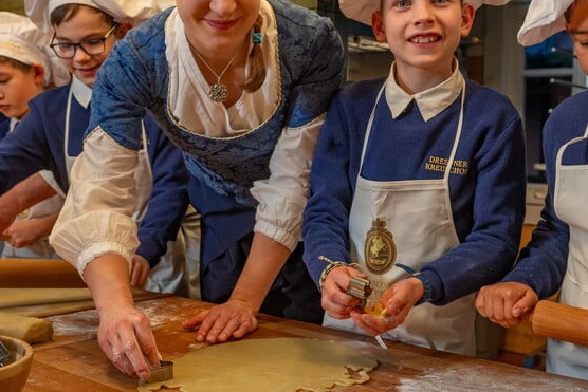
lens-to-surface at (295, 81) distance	1.86 m
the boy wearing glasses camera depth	2.28 m
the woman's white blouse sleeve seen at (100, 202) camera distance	1.76 m
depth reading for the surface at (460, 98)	1.76 m
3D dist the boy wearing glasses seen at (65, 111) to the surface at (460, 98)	0.90 m
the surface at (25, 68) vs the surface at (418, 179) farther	the surface at (25, 68)
